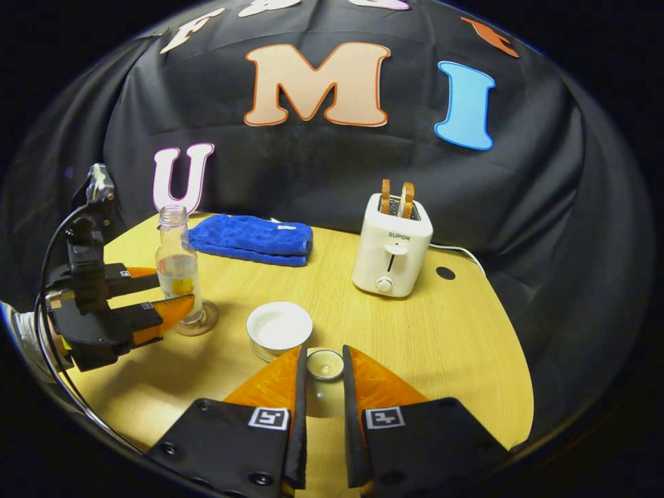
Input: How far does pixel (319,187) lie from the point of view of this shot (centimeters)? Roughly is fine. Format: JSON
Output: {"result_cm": 61}
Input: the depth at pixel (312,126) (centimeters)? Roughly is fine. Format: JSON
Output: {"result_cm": 50}
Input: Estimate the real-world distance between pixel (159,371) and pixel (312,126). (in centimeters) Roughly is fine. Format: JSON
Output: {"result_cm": 68}
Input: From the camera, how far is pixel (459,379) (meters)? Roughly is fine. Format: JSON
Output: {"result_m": 0.24}
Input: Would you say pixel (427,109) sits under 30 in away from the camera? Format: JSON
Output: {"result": true}
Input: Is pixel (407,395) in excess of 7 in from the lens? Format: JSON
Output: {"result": false}
